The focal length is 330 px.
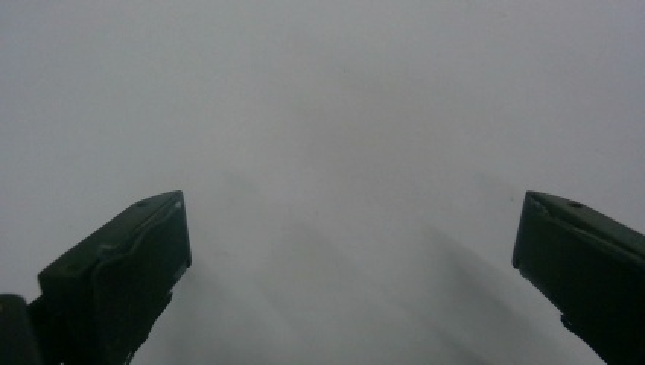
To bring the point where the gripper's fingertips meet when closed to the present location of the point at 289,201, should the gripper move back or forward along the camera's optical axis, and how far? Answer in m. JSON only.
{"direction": "forward", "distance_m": 0.018}

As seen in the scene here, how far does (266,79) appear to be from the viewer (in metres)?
0.157

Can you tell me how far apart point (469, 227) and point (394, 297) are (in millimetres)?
38

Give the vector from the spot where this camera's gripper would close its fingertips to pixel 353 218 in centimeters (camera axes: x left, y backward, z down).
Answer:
(-0.3, -1.4, 0.7)

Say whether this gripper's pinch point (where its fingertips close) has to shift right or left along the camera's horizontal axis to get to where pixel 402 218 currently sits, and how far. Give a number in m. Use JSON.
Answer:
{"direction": "right", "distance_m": 0.022}

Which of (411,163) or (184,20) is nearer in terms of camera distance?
(411,163)

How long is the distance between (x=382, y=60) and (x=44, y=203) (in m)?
0.161

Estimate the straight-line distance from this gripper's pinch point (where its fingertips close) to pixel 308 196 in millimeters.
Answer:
24

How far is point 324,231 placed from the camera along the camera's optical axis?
0.125 meters

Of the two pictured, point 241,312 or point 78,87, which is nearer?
point 241,312

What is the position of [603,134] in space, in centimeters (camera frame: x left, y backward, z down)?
(-11.7, -13.6, -2.0)

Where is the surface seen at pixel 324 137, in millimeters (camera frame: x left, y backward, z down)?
(-1, -142, -19)

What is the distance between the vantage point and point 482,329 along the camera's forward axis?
10.8cm

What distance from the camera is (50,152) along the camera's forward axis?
5.78 inches

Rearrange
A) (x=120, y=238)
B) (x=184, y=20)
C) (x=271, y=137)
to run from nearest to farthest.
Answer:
(x=120, y=238) → (x=271, y=137) → (x=184, y=20)

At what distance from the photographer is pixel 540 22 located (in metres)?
0.165

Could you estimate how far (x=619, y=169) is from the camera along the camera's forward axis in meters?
0.129

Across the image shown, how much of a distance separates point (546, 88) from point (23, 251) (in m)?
0.229

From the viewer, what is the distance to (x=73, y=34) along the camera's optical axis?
179 millimetres

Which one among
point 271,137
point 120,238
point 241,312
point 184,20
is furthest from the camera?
point 184,20

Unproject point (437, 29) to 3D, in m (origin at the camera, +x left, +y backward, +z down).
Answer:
(-0.058, -0.166, -0.077)

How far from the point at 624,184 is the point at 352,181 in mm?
105

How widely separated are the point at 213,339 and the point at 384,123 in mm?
106

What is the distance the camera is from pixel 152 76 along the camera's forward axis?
0.163m

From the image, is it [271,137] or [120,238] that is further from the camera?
[271,137]

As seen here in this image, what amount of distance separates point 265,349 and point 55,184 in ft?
0.372

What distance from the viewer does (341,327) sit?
0.363 ft
